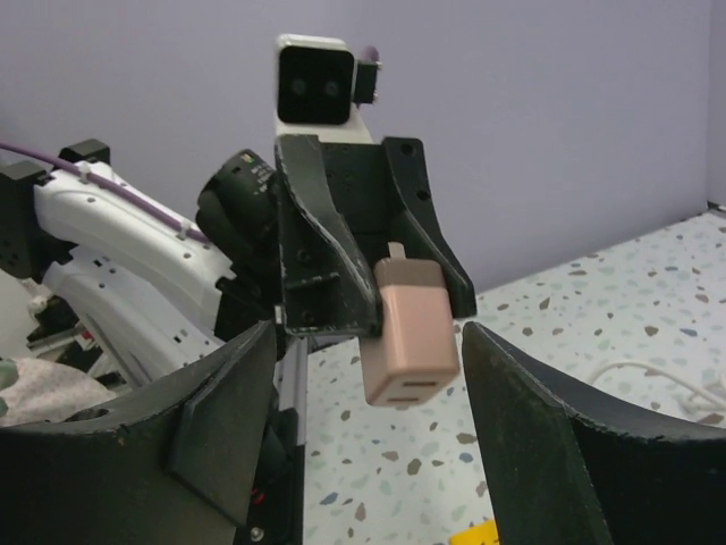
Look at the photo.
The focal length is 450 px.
What's the distance from my viewpoint to pixel column 207, row 228? [cm]
Answer: Around 31.4 centimetres.
What's the distance from my viewpoint to pixel column 477, row 371? [cm]
Answer: Around 12.7 centimetres.
What's the distance from my viewpoint to pixel column 166, row 31? [cm]
Answer: Around 56.0 centimetres.
What's the distance from my viewpoint to pixel column 184, row 164? [cm]
Answer: Around 63.2 centimetres.
What's the distance from my viewpoint to pixel column 65, row 59? [cm]
Answer: Around 55.9 centimetres.
What's the distance from my viewpoint to pixel column 444, row 117? [cm]
Answer: Around 66.2 centimetres.
How much distance separates the camera from pixel column 35, row 278? [cm]
Answer: Approximately 40.5 centimetres.
What's the spatial distance between pixel column 444, row 117 and pixel column 166, row 31? [cm]
Answer: About 39.0 centimetres.
